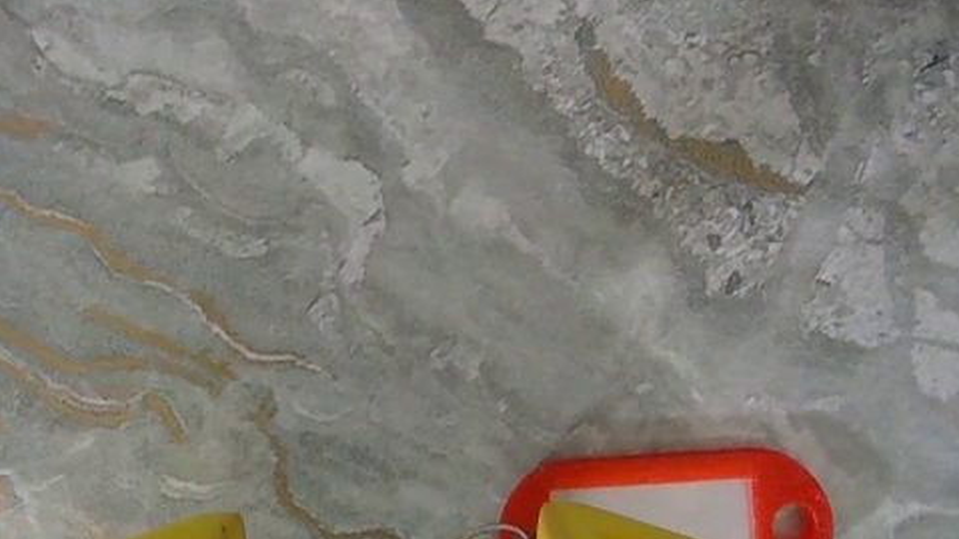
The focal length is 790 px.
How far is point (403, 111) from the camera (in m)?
0.108
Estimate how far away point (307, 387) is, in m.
0.111
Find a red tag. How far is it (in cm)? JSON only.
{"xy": [745, 499], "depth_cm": 11.4}
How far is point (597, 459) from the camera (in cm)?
11.3
